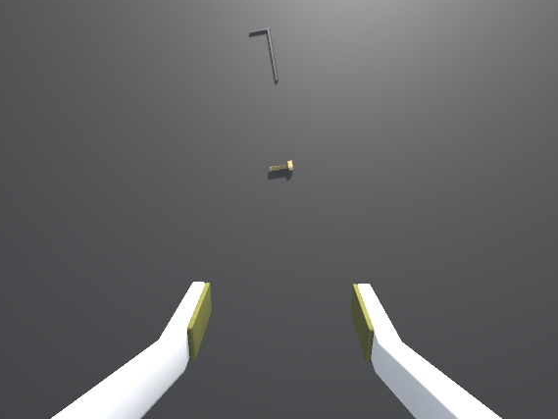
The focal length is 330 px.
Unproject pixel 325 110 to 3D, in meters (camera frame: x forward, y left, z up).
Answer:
(0.372, -0.053, 0.114)

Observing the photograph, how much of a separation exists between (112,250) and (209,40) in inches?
10.66

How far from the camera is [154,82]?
38.4 cm

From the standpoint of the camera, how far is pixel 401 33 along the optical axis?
1.201ft

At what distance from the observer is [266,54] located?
37.6 cm

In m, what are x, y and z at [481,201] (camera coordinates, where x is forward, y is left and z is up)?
(0.361, -0.228, 0.009)

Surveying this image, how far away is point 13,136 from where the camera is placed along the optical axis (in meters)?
0.396

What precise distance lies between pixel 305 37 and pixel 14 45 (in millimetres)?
350

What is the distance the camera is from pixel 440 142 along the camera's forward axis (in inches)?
14.32

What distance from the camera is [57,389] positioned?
0.393 metres

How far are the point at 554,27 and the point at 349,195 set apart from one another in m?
0.299

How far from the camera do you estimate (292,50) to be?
374 mm

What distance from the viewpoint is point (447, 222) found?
363 mm

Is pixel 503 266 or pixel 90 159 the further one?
pixel 90 159

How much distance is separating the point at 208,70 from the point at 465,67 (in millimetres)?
295
